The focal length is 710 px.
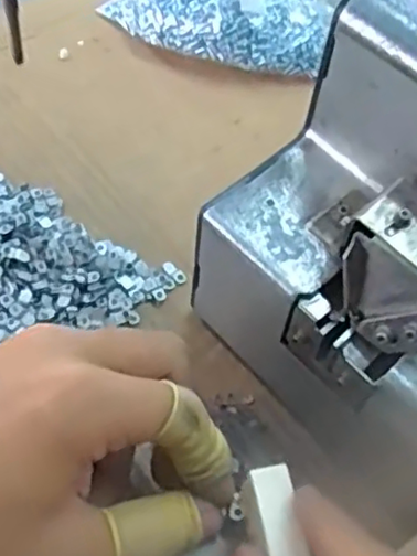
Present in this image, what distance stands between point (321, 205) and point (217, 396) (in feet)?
0.32

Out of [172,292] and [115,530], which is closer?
[115,530]

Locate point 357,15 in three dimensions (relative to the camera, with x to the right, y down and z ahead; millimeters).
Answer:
(47, -83, 219)

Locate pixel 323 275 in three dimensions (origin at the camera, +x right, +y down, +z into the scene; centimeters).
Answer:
(3.9, -0.1, 24.3)

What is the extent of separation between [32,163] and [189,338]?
4.73 inches

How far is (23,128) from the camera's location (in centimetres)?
36.5

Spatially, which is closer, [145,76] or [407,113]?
[407,113]

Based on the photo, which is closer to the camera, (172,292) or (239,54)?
(172,292)

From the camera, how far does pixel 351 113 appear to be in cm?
24.5

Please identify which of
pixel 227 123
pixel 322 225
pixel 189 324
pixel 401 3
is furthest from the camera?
pixel 227 123

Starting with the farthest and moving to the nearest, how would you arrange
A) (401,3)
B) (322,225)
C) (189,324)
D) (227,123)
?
(227,123) → (189,324) → (322,225) → (401,3)

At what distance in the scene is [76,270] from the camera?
31.6 cm

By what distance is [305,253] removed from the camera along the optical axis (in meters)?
0.24

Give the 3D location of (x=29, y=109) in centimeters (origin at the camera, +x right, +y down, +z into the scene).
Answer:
(-9.4, -8.9, 37.2)

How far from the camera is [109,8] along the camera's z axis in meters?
0.41

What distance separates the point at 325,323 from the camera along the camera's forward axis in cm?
23.8

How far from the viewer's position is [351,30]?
0.22 meters

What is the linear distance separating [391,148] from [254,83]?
16.5 cm

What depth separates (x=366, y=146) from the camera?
9.86 inches

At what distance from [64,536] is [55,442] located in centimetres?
2.8

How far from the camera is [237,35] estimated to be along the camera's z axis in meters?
0.38

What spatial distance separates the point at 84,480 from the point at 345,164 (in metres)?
0.14
